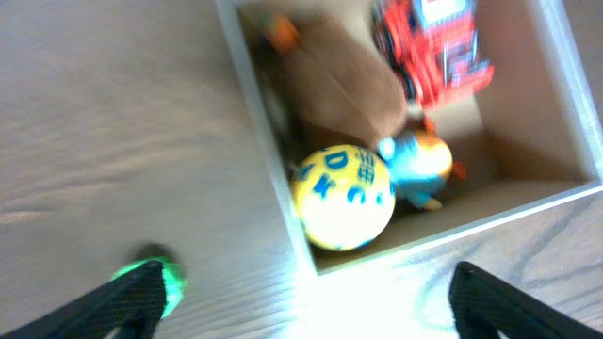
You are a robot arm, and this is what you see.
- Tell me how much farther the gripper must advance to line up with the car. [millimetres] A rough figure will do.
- Still 168 mm.
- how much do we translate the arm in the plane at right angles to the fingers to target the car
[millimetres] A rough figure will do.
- 86 mm to the right and 67 mm up in the tool frame.
